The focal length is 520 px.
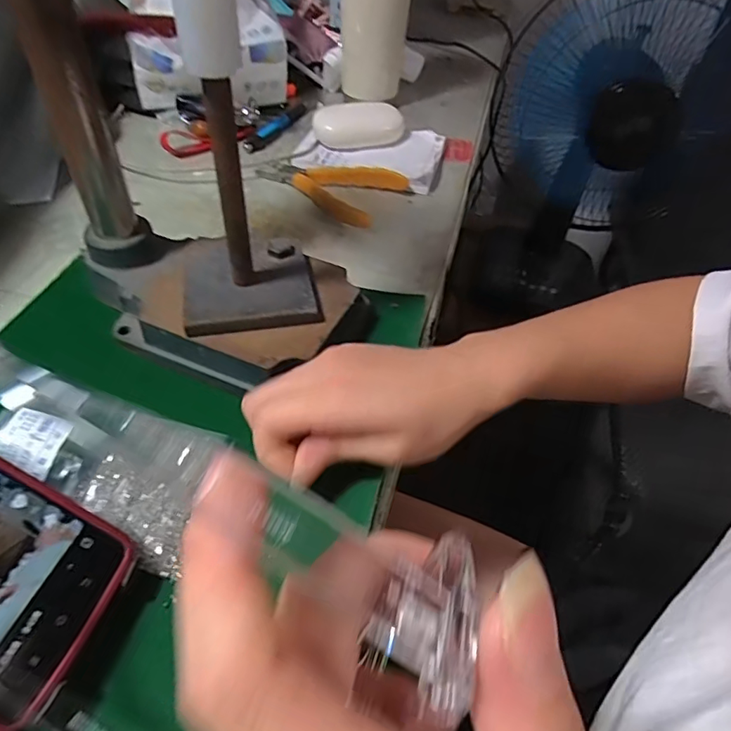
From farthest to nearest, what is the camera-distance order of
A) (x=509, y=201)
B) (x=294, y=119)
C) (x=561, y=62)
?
(x=509, y=201) > (x=561, y=62) > (x=294, y=119)

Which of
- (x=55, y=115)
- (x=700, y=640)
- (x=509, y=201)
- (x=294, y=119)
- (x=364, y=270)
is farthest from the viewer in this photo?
(x=509, y=201)

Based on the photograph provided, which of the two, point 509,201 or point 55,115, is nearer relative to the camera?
point 55,115

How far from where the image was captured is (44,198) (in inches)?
18.03

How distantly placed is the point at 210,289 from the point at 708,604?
0.30m

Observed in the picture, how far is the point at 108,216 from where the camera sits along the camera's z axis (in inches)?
13.61

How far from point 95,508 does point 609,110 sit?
2.189 feet

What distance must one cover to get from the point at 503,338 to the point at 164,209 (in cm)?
33.2

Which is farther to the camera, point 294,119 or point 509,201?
point 509,201

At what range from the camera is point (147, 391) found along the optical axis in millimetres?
341

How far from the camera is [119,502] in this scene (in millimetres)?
263

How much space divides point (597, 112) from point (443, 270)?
35.8 cm

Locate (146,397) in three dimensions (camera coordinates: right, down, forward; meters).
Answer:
(-0.142, 0.021, 0.339)

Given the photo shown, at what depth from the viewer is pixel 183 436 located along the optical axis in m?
0.28

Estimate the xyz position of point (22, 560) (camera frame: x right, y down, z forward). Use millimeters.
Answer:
(-139, 79, 212)

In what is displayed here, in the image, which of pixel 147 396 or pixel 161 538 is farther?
pixel 147 396

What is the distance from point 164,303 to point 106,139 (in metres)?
0.10

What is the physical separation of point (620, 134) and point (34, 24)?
615mm

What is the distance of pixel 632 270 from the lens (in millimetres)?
898

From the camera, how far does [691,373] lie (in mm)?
333

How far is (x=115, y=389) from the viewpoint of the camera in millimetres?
341

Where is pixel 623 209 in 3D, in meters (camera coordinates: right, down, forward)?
(0.375, -0.227, 0.757)

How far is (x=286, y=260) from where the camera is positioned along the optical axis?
13.99 inches
